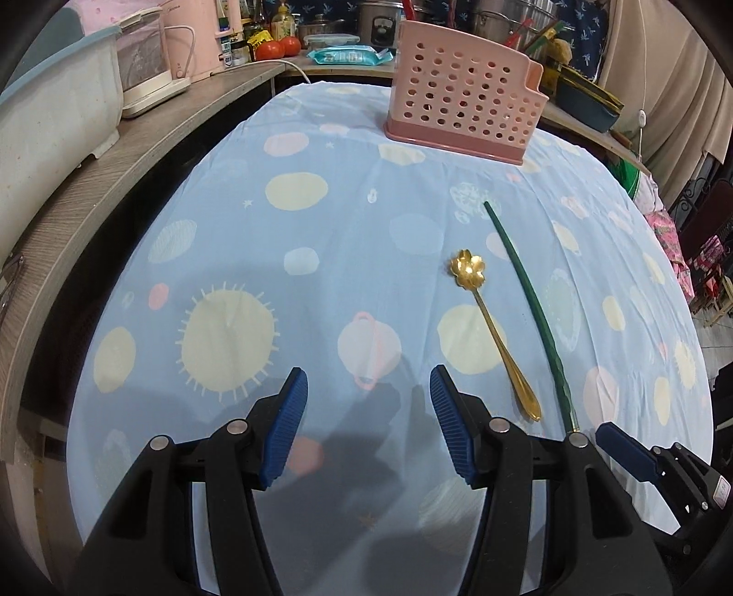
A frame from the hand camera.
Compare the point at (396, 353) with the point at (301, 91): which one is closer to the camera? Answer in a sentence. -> That would be the point at (396, 353).
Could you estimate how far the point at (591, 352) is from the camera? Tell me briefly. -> Looks like 6.2 inches.
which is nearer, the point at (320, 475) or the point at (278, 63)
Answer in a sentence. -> The point at (320, 475) is nearer.
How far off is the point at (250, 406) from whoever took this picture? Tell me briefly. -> Somewhere near 5.0 inches.
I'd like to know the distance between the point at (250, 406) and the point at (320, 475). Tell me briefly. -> Best guess: 1.9 inches.
